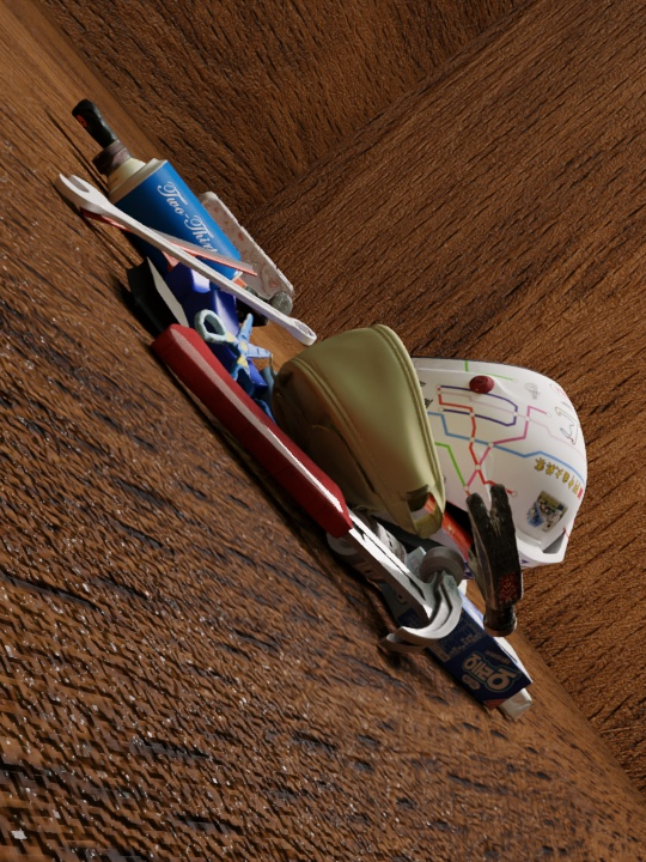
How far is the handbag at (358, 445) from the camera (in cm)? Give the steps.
Opposite edges: (368, 326), (421, 538)
Actual size ~ 19.2 cm
Apparent size = sqrt((421 - 368)**2 + (538 - 326)**2) = 219 px
Focal length ~ 1100 px
Distance from the camera = focal length * actual size / apparent size = 1100 * 19.2 / 219 = 96.4 cm
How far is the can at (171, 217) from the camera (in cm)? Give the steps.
Opposite edges: (143, 165), (232, 279)
Actual size ~ 15.2 cm
Apparent size = sqrt((232 - 143)**2 + (279 - 165)**2) = 145 px
Distance from the camera = focal length * actual size / apparent size = 1100 * 15.2 / 145 = 115.3 cm
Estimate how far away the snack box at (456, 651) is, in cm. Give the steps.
Opposite edges: (382, 584), (516, 718)
Actual size ~ 18.2 cm
Apparent size = sqrt((516 - 382)**2 + (718 - 584)**2) = 190 px
Distance from the camera = focal length * actual size / apparent size = 1100 * 18.2 / 190 = 105.4 cm
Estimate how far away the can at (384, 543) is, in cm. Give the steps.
Opposite edges: (326, 533), (386, 581)
Actual size ~ 6.6 cm
Apparent size = sqrt((386 - 326)**2 + (581 - 533)**2) = 77 px
Distance from the camera = focal length * actual size / apparent size = 1100 * 6.6 / 77 = 94.3 cm
